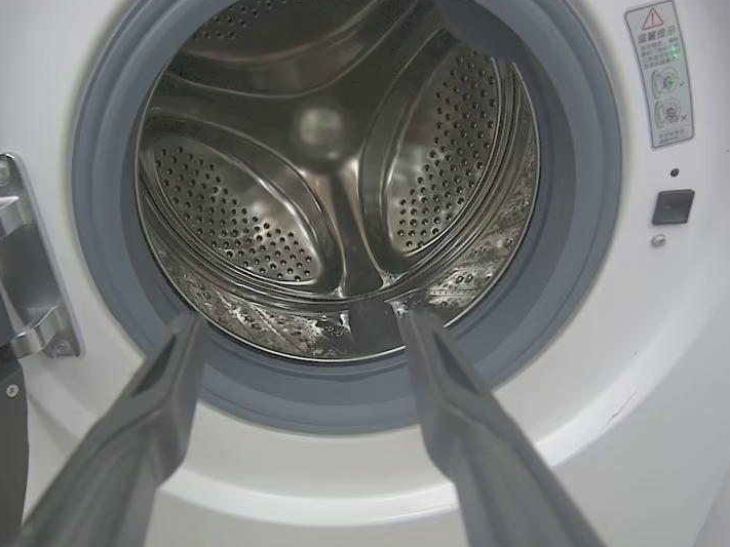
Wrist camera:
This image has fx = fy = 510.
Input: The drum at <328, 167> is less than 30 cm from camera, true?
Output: No.
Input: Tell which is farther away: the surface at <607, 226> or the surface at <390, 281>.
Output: The surface at <390, 281>.
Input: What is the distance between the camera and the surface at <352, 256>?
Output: 75.7 cm.
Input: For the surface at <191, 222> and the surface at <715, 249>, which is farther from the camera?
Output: The surface at <191, 222>.
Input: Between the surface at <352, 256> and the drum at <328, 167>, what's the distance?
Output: 13.7 cm.
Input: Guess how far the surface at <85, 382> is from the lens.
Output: 35.1 cm.
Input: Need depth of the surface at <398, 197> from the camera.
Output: 73.2 cm.
